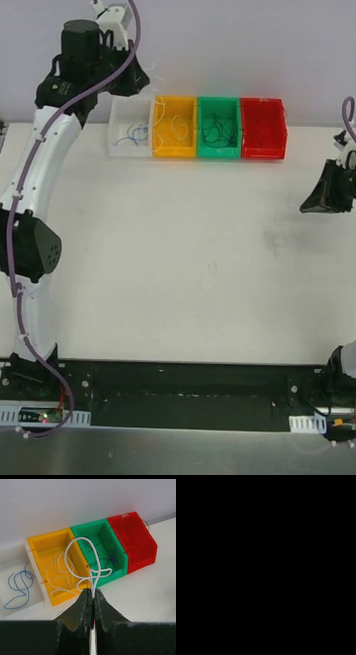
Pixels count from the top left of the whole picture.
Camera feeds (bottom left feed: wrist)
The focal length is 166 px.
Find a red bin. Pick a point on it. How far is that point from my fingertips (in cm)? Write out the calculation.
Where the fingertips would meet: pixel (93, 592), depth ≈ 14.9 cm
Red bin: pixel (133, 540), depth ≈ 58.8 cm
Ahead = object depth - fingertip depth = 58.8 - 14.9 = 43.9 cm
Right of the fingertips ≈ 13.7 cm
Down from the fingertips ≈ -12.9 cm
Distance = sqrt(ahead^2 + right^2 + down^2) = sqrt(43.9^2 + 13.7^2 + (-12.9)^2) = 47.8 cm
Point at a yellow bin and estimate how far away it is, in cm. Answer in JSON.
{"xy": [36, 543], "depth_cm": 43.5}
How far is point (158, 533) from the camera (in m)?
0.646
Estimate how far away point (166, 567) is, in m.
0.597
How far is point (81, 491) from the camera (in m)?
0.352
